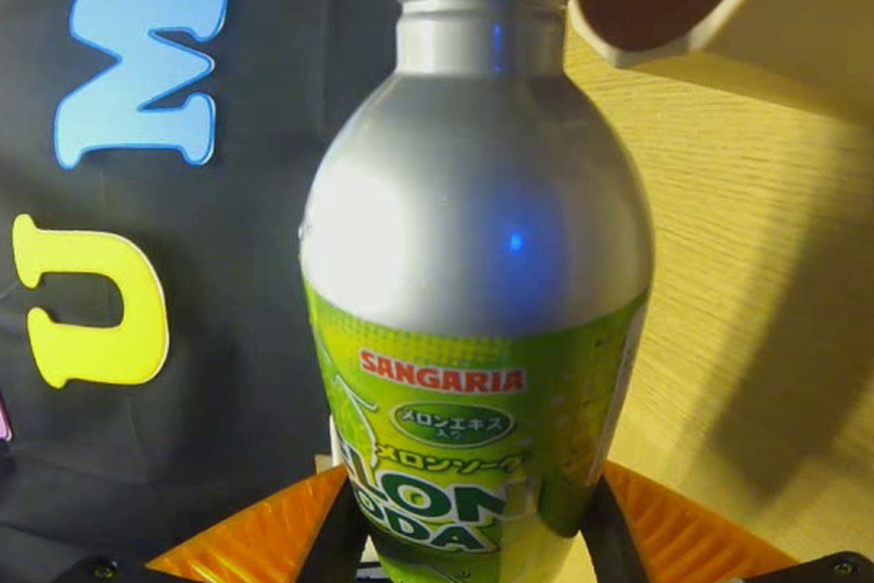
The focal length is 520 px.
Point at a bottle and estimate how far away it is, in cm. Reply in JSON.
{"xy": [478, 223], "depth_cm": 7.0}
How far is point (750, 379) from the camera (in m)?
0.17
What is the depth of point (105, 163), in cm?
60.3
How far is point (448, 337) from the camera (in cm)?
7.3
